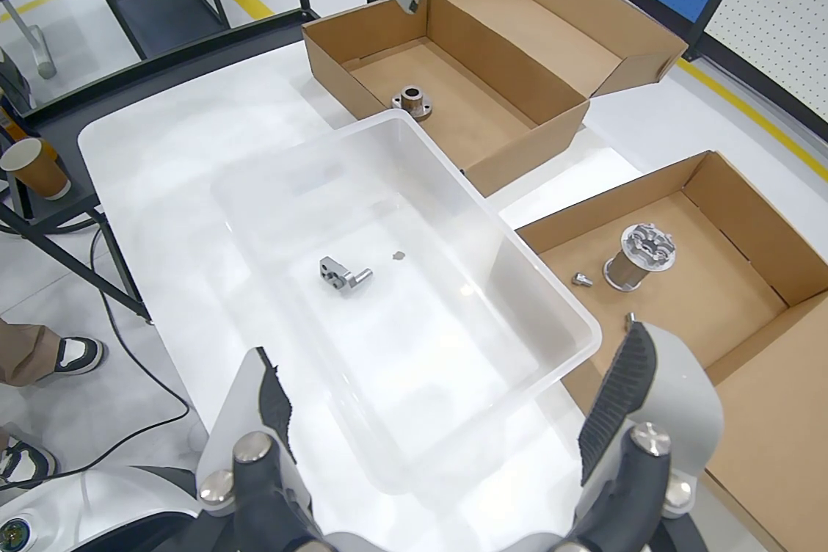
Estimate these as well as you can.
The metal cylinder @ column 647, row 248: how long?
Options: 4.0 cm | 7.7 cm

7.7 cm

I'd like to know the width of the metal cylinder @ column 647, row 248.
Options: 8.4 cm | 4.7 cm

4.7 cm

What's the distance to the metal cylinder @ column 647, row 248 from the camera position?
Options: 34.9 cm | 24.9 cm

34.9 cm

